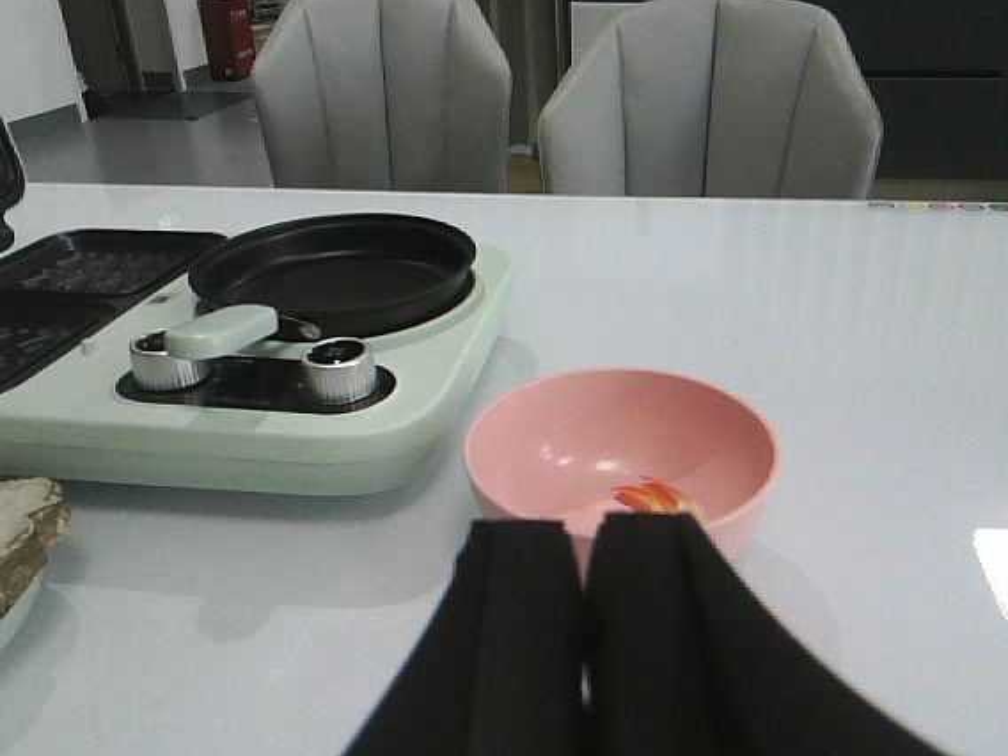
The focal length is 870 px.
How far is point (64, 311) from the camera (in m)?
0.50
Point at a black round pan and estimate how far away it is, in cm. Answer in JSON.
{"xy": [364, 274], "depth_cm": 55.8}
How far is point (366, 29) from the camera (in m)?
1.72
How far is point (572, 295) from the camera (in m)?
0.67
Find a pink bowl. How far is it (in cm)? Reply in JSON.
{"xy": [574, 435], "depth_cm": 42.3}
